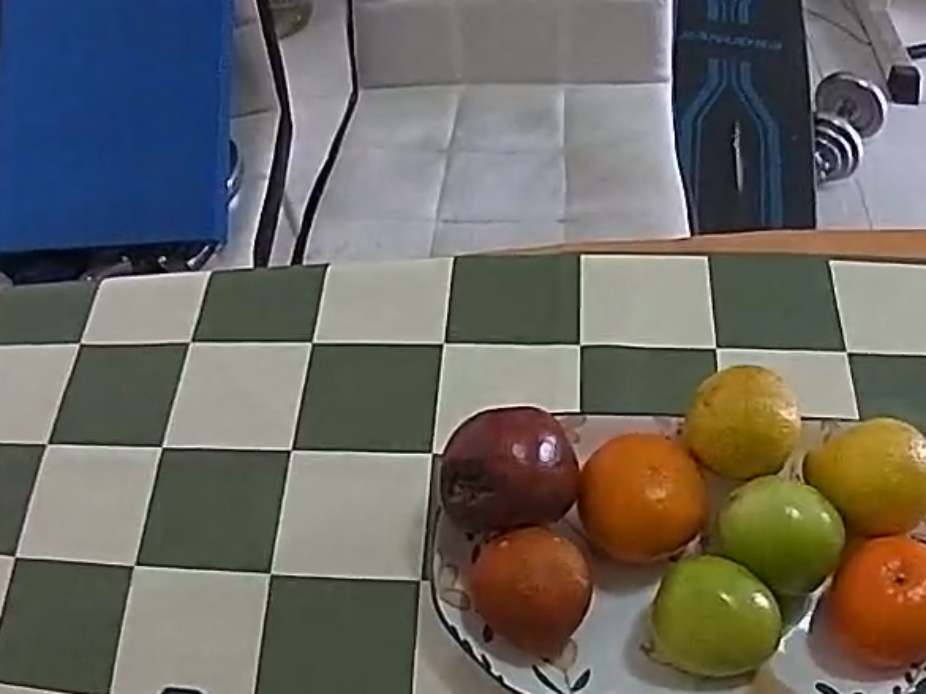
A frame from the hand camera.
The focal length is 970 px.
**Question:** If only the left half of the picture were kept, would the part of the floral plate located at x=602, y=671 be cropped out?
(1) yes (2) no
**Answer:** (1) yes

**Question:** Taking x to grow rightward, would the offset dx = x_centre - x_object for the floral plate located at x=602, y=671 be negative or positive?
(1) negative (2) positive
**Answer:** (1) negative

